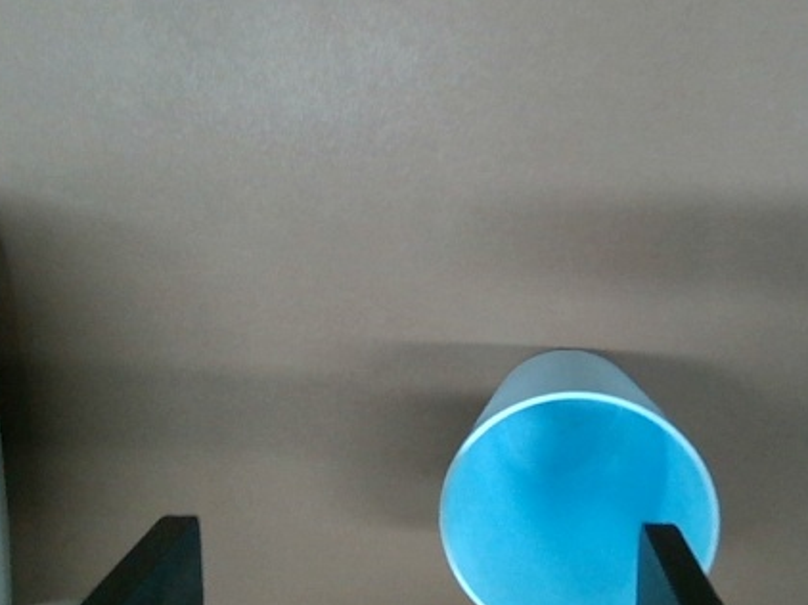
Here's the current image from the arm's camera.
From the end effector fingertips to the cup near x=569, y=460 it is 13.3 cm.
